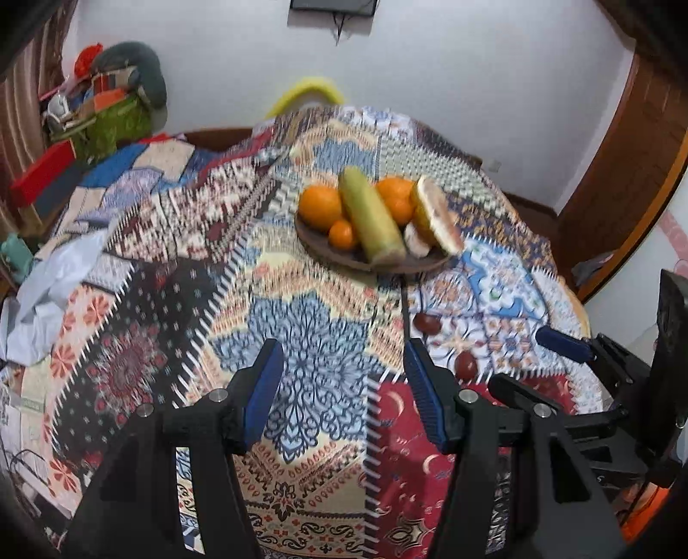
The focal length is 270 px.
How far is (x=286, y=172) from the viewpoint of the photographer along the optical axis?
1.262 feet

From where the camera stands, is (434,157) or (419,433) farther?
(434,157)

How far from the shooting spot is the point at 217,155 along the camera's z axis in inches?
29.92

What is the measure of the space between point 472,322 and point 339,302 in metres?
0.134

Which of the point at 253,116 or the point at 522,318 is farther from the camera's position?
the point at 253,116

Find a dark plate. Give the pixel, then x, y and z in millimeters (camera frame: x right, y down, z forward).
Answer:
(320, 254), at (-24, -24, 270)

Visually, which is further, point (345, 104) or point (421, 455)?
point (345, 104)

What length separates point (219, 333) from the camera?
0.604 ft

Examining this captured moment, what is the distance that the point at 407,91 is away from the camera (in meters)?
1.134

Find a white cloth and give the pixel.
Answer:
(52, 293)

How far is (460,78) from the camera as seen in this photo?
1038 mm

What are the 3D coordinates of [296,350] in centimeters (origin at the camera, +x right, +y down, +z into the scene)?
(-3.7, 5.6, 19.5)

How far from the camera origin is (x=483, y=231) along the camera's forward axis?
35.5cm

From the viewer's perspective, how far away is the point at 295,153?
392 mm

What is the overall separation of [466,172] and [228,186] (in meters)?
0.483

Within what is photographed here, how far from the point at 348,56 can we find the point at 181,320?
1.393 meters

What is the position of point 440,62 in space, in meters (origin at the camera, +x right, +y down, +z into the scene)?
(0.501, -1.129, 0.974)

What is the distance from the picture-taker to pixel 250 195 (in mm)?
306

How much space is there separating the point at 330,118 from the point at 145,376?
545mm

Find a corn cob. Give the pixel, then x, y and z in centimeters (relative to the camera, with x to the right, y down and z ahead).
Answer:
[372,217], at (2.5, -5.4, 23.2)
